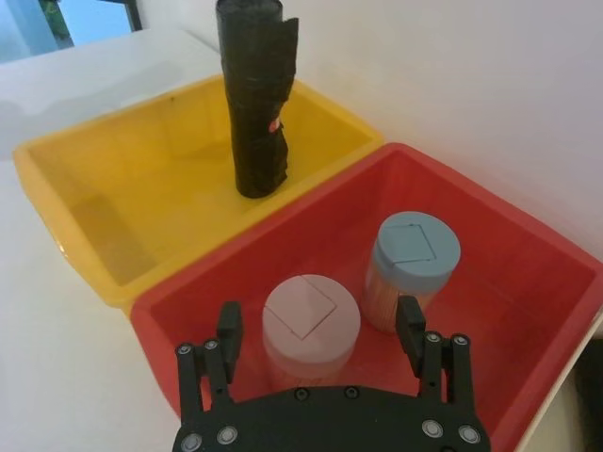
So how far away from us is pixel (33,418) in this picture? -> 23.1 cm
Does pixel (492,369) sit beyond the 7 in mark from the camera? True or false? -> true
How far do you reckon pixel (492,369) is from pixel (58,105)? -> 53.4 cm
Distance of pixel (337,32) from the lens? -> 37.9 cm
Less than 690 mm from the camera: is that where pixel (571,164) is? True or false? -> true
